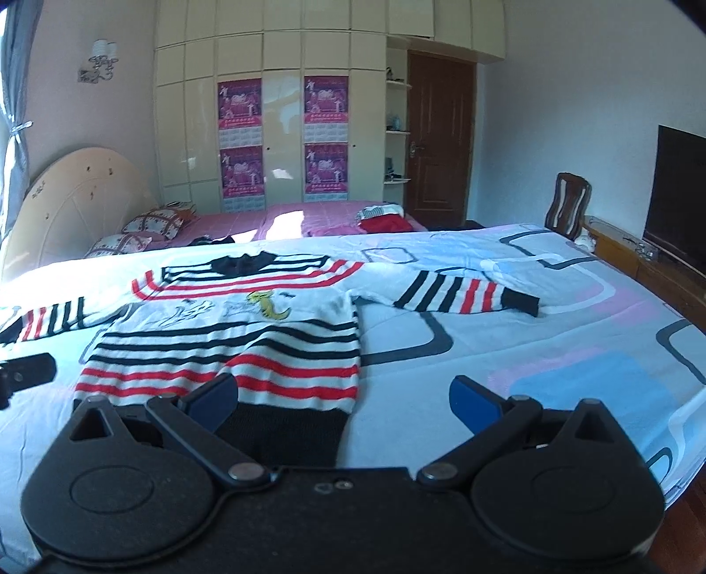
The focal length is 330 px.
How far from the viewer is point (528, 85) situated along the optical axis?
230.7cm

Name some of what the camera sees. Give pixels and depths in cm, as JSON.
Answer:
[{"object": "pink cover", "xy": [305, 219], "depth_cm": 198.1}, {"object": "red folded garment", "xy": [386, 223], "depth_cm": 174.7}]

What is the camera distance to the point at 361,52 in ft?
7.619

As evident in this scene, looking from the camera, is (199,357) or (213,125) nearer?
(199,357)

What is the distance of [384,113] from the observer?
267.1cm

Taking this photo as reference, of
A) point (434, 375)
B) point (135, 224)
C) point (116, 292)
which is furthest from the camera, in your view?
point (135, 224)

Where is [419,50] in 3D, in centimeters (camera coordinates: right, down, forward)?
(78.2, -266.9, 269.4)

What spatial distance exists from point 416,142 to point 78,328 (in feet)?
11.697

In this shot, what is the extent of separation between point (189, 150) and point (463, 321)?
2895mm

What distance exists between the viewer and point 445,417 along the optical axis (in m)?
0.340

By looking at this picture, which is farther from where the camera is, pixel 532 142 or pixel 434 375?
pixel 532 142

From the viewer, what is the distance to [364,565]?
39 mm

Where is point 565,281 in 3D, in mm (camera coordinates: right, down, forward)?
(496, -44, 623)

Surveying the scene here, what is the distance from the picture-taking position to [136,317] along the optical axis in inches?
19.64

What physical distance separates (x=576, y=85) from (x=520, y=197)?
4.390 feet

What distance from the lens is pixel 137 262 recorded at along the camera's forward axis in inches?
29.32

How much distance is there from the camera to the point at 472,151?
3430 millimetres

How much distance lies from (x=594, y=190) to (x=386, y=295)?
2.442 meters
